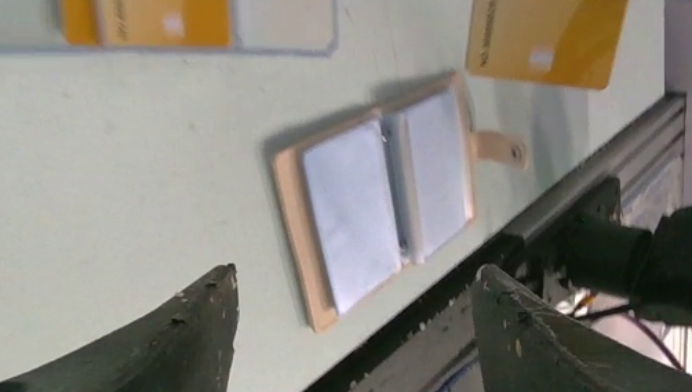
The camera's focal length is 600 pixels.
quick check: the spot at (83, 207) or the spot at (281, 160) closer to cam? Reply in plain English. Closer: the spot at (83, 207)
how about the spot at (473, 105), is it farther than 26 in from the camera nope
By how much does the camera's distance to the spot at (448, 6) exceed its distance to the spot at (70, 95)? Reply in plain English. By about 5.8 in.
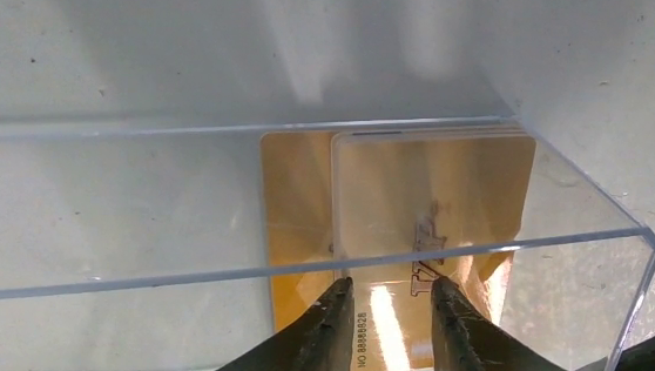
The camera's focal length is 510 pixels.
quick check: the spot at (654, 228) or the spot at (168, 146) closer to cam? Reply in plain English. Closer: the spot at (168, 146)
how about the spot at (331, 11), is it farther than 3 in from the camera yep
